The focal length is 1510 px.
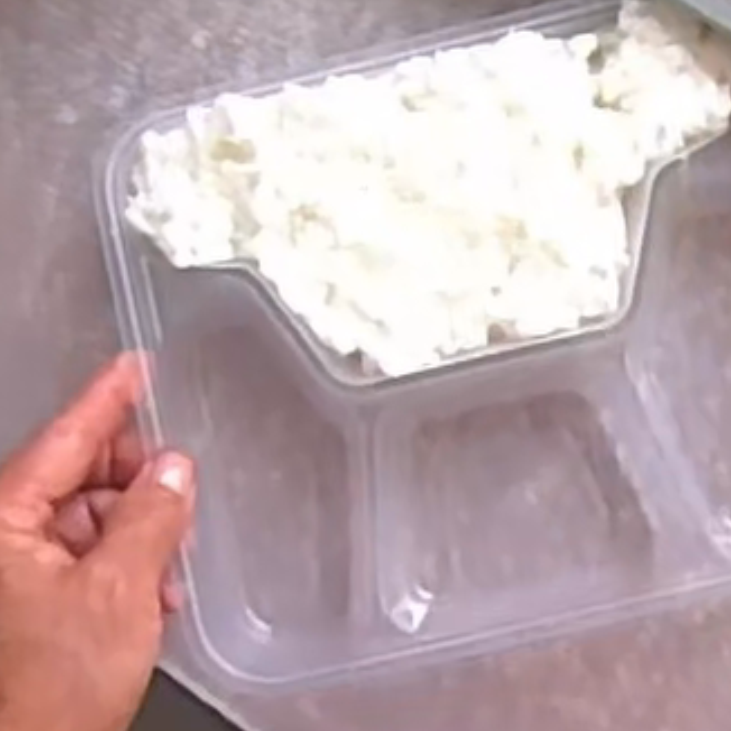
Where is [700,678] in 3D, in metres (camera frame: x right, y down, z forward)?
(0.103, 0.095, 0.471)

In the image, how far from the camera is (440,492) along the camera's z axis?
1.586 feet

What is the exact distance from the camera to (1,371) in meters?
0.50

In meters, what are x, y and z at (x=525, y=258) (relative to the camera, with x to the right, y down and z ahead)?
(0.048, -0.032, 0.451)

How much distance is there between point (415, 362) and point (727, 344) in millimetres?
101

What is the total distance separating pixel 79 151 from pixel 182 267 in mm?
63

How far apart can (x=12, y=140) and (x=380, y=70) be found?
0.13 metres

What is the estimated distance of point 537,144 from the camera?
0.46 meters

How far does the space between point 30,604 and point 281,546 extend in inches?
3.80

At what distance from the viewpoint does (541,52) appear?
458 mm

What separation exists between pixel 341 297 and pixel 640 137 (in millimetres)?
102

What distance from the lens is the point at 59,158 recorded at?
0.50m

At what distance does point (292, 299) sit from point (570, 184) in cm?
9.1

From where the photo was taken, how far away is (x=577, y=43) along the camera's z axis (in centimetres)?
46.1

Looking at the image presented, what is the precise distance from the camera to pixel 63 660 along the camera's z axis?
0.40 meters

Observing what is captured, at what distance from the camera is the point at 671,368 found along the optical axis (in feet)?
1.56

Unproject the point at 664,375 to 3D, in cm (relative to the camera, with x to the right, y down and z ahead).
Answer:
(9.4, 0.3, 47.5)

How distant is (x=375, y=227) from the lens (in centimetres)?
45.5
